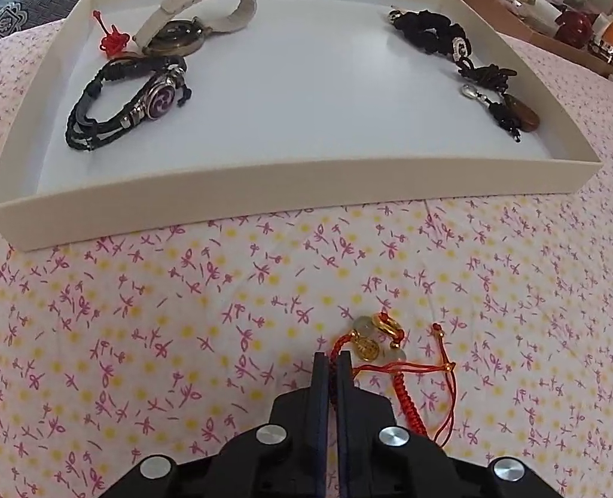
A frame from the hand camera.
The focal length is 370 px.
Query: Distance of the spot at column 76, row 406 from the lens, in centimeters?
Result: It's about 10.6cm away.
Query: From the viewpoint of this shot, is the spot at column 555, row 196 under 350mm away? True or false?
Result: true
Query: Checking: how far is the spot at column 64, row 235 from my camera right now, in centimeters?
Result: Looks like 13.0cm.
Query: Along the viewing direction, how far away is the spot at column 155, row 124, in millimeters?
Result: It's 173mm away.
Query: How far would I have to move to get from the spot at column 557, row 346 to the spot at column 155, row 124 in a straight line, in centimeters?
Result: ~23.1cm
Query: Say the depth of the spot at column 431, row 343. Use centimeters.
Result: Maybe 13.9cm.
